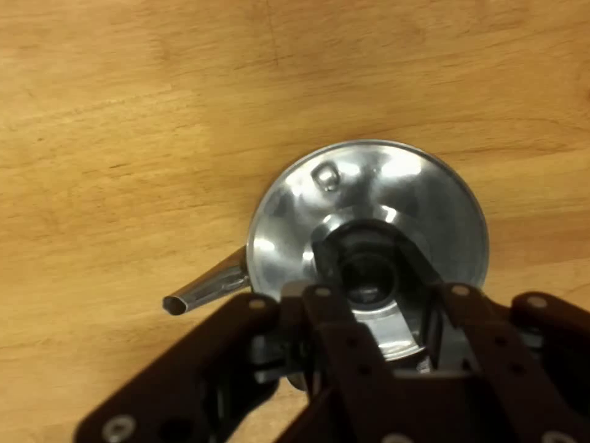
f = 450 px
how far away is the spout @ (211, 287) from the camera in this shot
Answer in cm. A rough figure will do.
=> 25 cm
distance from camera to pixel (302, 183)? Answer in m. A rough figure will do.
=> 0.17 m
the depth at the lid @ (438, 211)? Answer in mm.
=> 167 mm
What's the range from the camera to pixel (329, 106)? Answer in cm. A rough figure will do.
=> 27 cm
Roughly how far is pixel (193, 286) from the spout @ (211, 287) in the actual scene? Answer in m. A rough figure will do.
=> 0.01 m
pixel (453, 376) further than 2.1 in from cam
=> Yep
